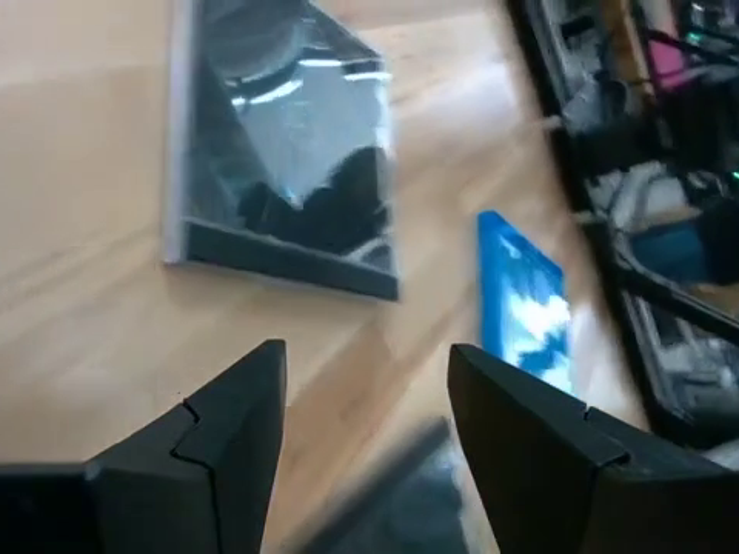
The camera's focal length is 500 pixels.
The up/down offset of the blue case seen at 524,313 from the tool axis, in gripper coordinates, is 0.091 metres down.
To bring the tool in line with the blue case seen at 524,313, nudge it right.
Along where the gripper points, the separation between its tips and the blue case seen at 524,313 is 0.239 metres.
